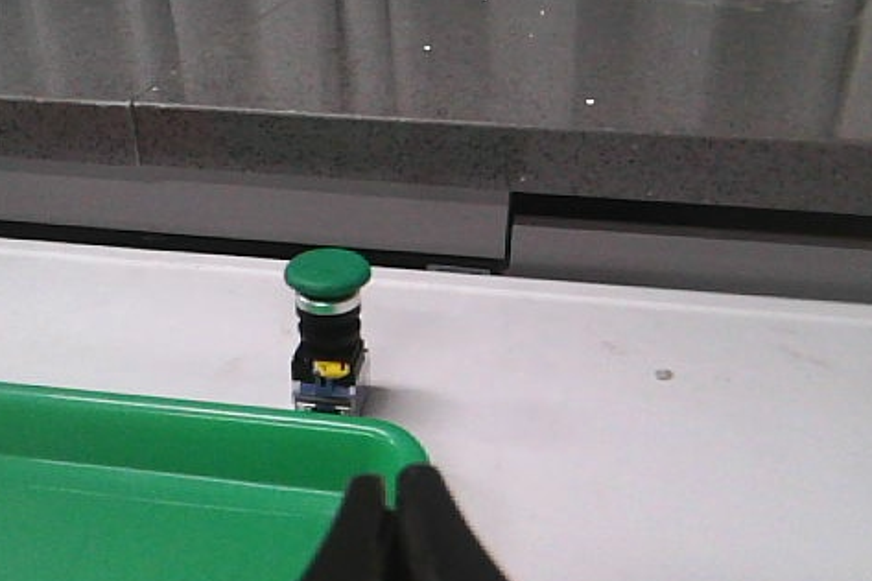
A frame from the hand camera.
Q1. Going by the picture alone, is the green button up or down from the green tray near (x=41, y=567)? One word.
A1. Up

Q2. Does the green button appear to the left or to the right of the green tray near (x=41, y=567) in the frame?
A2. Right

